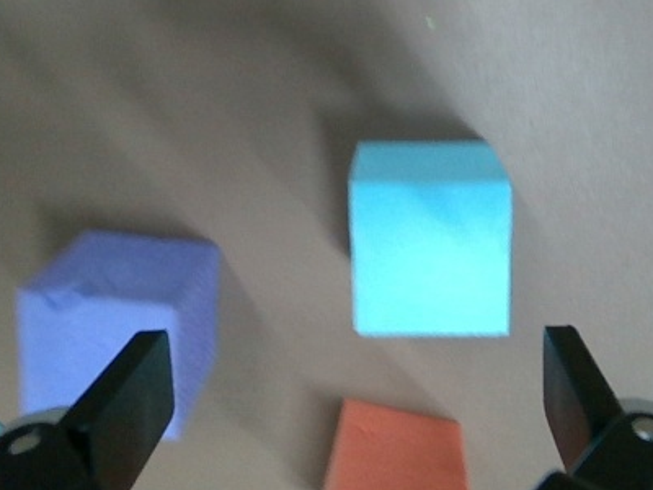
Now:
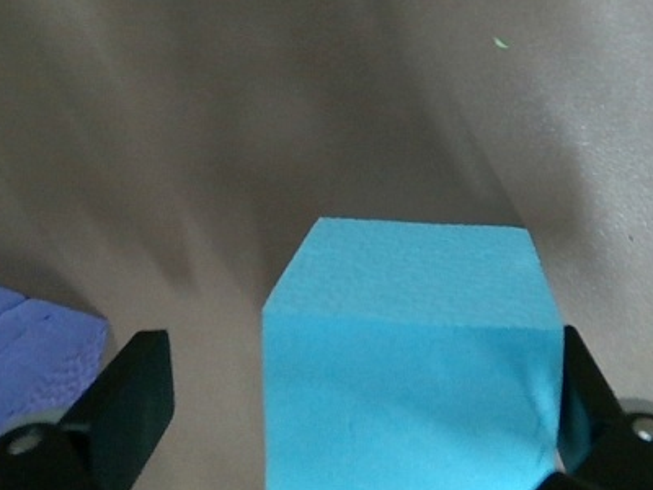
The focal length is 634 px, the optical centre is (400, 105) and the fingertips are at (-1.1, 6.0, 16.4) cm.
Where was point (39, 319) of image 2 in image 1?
[175, 251]
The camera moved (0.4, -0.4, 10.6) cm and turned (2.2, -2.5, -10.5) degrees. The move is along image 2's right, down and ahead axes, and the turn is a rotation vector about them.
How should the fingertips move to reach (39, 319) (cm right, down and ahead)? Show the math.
In image 1: (175, 251)
Lens distortion: small
Corrected for the turn = (175, 251) rotated by (-2.2, 2.5, 10.5) degrees = (179, 233)
Parallax in x = 179 - 39 = 140 px
Pixels from centre = 179 - 400 = -221 px
Depth = (focal length * move right - pixels from centre * move ahead) / parallax = (634 * 0.4 - (-221) * 10.6) / 140 = (253.6 - (-2342.6)) / 140 = 2596.2 / 140 = 18.5 cm
Right of the camera ~ -10.7 cm
Down from the camera ~ 6.3 cm
Offset = (right, down, depth) - fingertips = (-10.7, 6.3, 18.5) - (-1.1, 6.0, 16.4) = (-9.6, 0.3, 2.1) cm
Between the fingers? no
